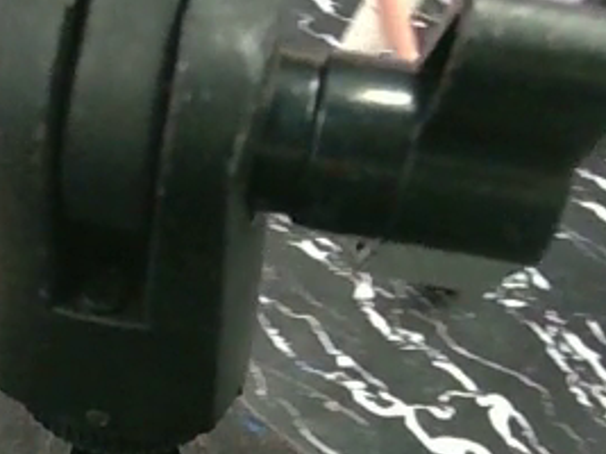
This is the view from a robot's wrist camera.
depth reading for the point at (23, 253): 0.076 meters
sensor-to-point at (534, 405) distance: 0.585 meters
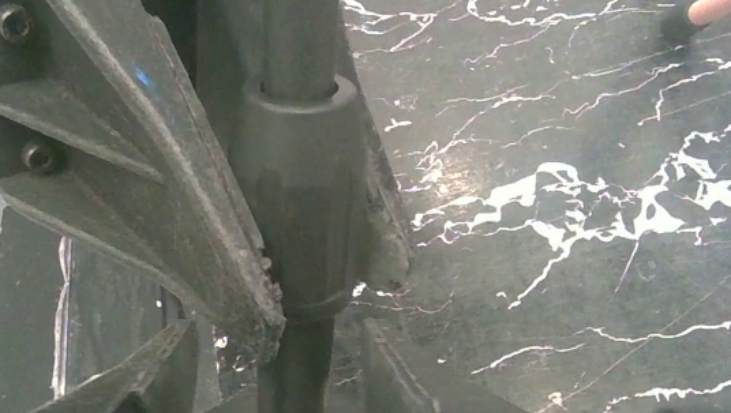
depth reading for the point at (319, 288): 0.108 meters
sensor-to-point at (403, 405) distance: 0.094 meters
